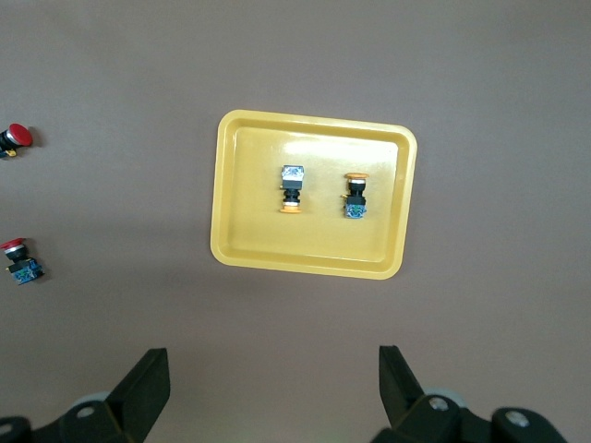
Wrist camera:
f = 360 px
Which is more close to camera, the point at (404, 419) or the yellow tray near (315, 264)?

The point at (404, 419)

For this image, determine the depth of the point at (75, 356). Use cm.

67.7 centimeters

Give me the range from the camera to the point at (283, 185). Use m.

0.599 meters

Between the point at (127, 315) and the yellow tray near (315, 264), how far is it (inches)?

14.4 inches

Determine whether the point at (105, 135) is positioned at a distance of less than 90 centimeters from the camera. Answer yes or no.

Yes

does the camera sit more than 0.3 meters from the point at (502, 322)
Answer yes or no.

Yes

